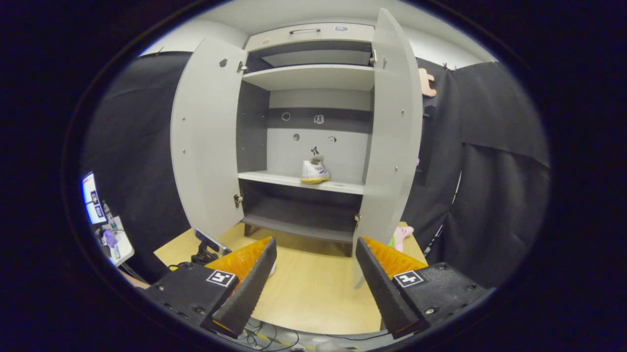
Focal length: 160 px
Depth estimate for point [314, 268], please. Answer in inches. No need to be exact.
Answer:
20 inches
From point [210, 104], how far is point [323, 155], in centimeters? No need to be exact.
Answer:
53 centimeters
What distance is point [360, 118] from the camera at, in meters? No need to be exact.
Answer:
0.62 meters
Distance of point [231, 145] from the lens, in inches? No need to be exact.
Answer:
19 inches
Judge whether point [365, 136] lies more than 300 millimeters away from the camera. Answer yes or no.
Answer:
yes
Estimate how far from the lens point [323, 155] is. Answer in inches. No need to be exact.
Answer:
28 inches
